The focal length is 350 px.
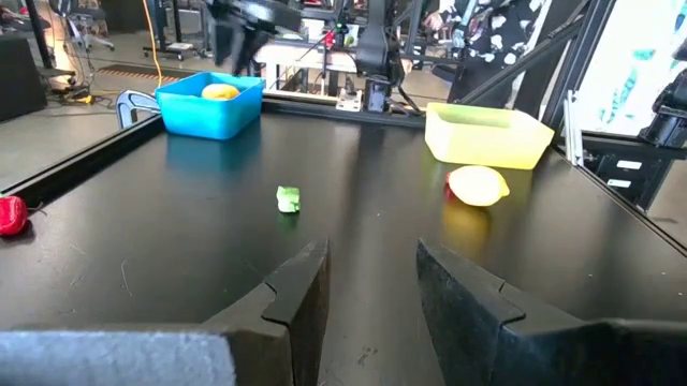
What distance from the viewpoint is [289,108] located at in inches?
27.48

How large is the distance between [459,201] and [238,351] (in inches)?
17.11

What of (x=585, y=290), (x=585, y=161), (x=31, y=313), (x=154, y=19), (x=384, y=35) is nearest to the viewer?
(x=31, y=313)

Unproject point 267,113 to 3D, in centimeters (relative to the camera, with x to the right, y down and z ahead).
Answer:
(-15.3, -16.3, 68.2)

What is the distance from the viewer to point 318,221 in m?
0.372

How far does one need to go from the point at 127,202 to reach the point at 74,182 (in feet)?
0.271

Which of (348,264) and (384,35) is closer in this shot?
(348,264)

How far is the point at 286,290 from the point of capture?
0.070 m

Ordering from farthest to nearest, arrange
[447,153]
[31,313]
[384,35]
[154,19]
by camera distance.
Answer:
[154,19], [384,35], [447,153], [31,313]

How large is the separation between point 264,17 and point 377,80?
1.162 ft

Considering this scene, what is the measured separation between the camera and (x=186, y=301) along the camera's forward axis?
260 millimetres

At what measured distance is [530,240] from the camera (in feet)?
1.243

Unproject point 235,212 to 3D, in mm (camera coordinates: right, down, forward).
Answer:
(-118, 18, 371)

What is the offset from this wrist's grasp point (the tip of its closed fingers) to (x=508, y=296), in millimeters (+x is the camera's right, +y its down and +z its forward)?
(22, 1, -42)

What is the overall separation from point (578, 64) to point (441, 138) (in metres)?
0.336

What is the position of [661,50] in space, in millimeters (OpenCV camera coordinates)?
(1841, -846, 2009)

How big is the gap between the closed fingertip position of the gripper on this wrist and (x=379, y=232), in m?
0.259

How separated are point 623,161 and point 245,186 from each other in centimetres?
74.6

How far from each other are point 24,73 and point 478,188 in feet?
11.215

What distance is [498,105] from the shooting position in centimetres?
70.7

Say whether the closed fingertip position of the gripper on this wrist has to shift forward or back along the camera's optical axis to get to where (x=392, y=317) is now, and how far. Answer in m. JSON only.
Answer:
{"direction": "forward", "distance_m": 0.158}

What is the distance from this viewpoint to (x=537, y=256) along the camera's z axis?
354 mm

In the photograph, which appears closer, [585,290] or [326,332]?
[326,332]

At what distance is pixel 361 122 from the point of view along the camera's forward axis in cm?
68.3

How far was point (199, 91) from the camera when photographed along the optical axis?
2.076 feet

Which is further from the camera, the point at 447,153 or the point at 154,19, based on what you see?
the point at 154,19

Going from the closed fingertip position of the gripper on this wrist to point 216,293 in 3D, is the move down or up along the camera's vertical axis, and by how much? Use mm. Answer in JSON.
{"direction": "down", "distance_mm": 57}
